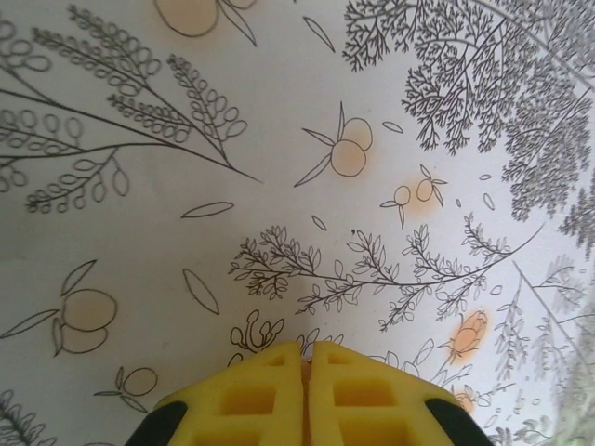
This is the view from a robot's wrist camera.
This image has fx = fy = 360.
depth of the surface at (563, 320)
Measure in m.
0.179 meters
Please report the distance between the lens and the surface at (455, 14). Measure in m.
0.098 meters
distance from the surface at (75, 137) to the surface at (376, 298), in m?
0.086 meters
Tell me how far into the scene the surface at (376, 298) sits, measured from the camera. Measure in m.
0.108 meters
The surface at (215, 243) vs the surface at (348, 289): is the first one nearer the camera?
yes
